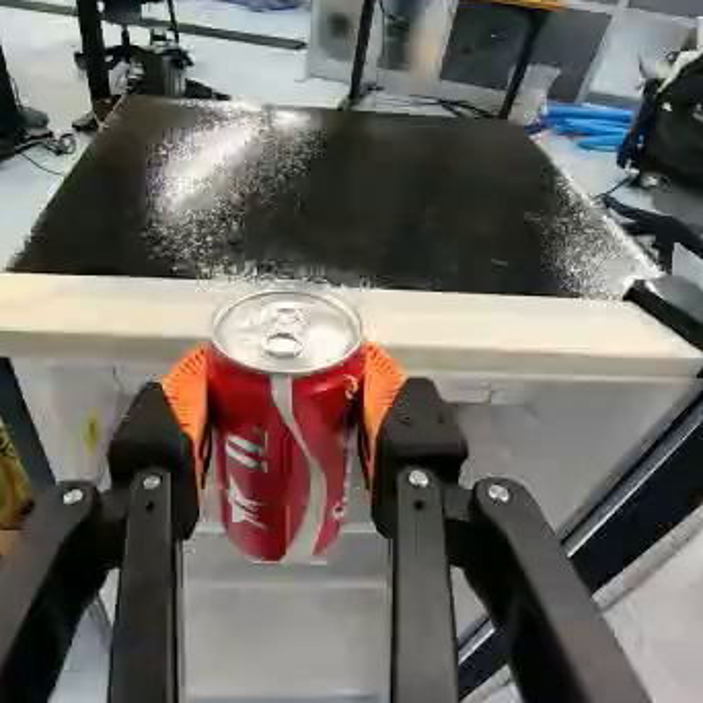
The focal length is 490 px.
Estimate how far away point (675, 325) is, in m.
0.310
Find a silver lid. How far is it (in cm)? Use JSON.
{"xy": [282, 331], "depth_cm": 16.1}
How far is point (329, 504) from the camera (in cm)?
17.5
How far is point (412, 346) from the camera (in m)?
0.281
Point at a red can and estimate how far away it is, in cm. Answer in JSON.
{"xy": [268, 455], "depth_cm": 15.6}
